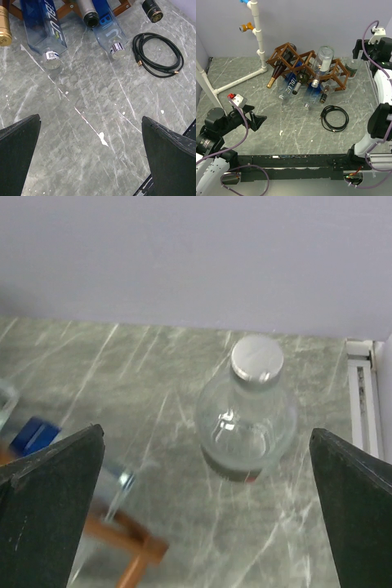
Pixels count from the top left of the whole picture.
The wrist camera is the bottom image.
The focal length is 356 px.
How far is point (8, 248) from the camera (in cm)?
40.0
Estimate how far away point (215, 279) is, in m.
0.423
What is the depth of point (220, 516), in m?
0.407
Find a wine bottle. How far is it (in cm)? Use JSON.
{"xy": [248, 412], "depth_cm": 28.0}
